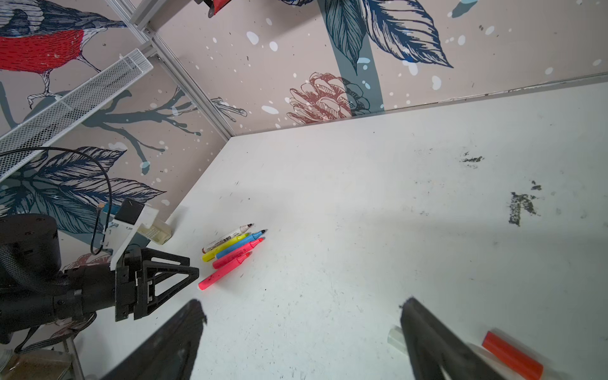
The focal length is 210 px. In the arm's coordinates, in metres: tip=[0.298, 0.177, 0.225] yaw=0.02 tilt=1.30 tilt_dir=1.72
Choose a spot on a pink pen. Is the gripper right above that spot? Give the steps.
Pink pen: at (237, 262)
Going straight down, the gripper lands at: (385, 375)
Error right in the image ≈ -0.237 m
Error up in the image ≈ 0.176 m
Image right, in the arm's axes = (cos(yaw), sin(yaw)) = (cos(0.02), sin(0.02)) = (1.000, 0.020)
Image up, in the arm's axes = (-sin(yaw), cos(yaw)) = (-0.020, 1.000)
Move = error right * image right + error up * image up = -0.237 * (1.000, 0.020) + 0.176 * (-0.020, 1.000) = (-0.241, 0.171) m
Goal = tip + move = (0.298, 0.177) + (-0.241, 0.171) = (0.057, 0.348) m
Distance to move = sqrt((-0.241)^2 + 0.171^2) = 0.296 m
Lined up (within 0.02 m)? 0.296 >= 0.02, so no
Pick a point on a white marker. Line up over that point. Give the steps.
White marker: at (241, 230)
Going straight down, the gripper lands at: (385, 375)
Error right in the image ≈ -0.242 m
Error up in the image ≈ 0.248 m
Image right, in the arm's axes = (cos(yaw), sin(yaw)) = (cos(0.02), sin(0.02)) = (1.000, 0.020)
Image up, in the arm's axes = (-sin(yaw), cos(yaw)) = (-0.020, 1.000)
Move = error right * image right + error up * image up = -0.242 * (1.000, 0.020) + 0.248 * (-0.020, 1.000) = (-0.247, 0.243) m
Goal = tip + move = (0.298, 0.177) + (-0.247, 0.243) = (0.051, 0.420) m
Distance to move = sqrt((-0.247)^2 + 0.243^2) = 0.346 m
Lined up already (within 0.02 m)? 0.346 >= 0.02, so no
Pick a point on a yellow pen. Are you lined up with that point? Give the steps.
Yellow pen: at (210, 255)
Going straight down, the gripper lands at: (385, 375)
Error right in the image ≈ -0.316 m
Error up in the image ≈ 0.208 m
Image right, in the arm's axes = (cos(yaw), sin(yaw)) = (cos(0.02), sin(0.02)) = (1.000, 0.020)
Image up, in the arm's axes = (-sin(yaw), cos(yaw)) = (-0.020, 1.000)
Move = error right * image right + error up * image up = -0.316 * (1.000, 0.020) + 0.208 * (-0.020, 1.000) = (-0.320, 0.202) m
Goal = tip + move = (0.298, 0.177) + (-0.320, 0.202) = (-0.022, 0.379) m
Distance to move = sqrt((-0.320)^2 + 0.202^2) = 0.378 m
Lined up (within 0.02 m)? 0.378 >= 0.02, so no
